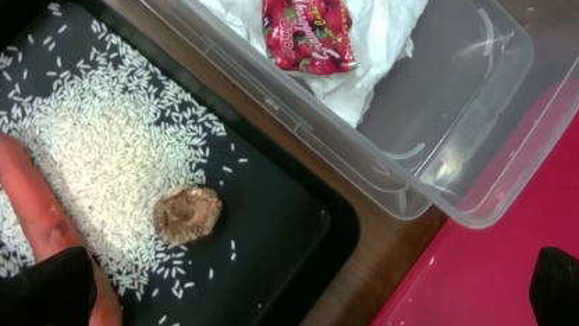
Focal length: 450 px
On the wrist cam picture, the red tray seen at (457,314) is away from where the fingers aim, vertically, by 23.1 centimetres down.
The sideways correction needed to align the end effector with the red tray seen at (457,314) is 11.2 centimetres to the right.
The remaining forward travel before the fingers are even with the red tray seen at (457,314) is 18.0 centimetres.
